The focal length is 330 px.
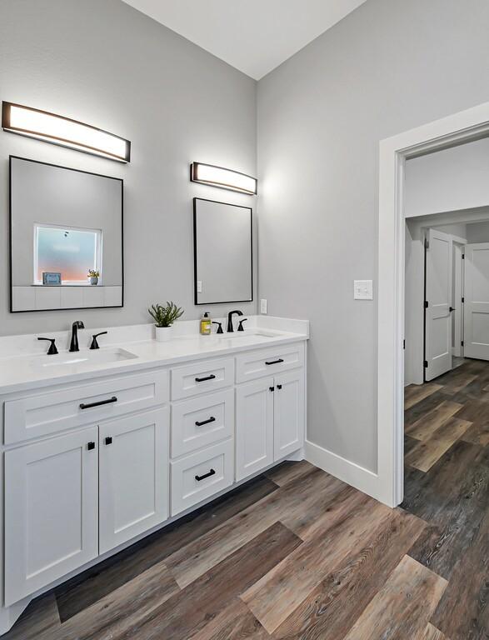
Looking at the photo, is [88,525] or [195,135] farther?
[195,135]

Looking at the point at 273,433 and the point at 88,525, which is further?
the point at 273,433

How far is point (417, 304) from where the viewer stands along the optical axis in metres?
4.19

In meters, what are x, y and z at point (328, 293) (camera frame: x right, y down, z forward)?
(0.57, -0.18, 2.25)

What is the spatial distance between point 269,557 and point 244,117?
2951 mm

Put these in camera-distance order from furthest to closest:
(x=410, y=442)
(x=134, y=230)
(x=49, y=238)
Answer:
1. (x=410, y=442)
2. (x=134, y=230)
3. (x=49, y=238)

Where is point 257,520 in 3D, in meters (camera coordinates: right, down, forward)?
(0.07, 1.10, 1.81)

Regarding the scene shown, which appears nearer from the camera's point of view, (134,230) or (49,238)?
(49,238)

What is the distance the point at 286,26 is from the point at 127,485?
2.85 m

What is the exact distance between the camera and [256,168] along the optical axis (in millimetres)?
2748

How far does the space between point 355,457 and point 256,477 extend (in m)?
0.66

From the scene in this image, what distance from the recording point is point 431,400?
3.64 meters

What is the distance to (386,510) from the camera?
1.89 metres

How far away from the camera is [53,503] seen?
1.30 meters

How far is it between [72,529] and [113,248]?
4.66 ft

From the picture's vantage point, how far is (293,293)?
2500mm

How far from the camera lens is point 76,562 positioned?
1.36m

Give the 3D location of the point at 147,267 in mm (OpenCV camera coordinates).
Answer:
(-628, -336, 2133)

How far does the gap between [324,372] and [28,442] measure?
1.73 meters

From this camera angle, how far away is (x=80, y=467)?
137cm

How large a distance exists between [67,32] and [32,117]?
1.86 feet

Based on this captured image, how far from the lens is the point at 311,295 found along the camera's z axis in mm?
2367

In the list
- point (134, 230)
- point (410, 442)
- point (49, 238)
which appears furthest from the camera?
point (410, 442)
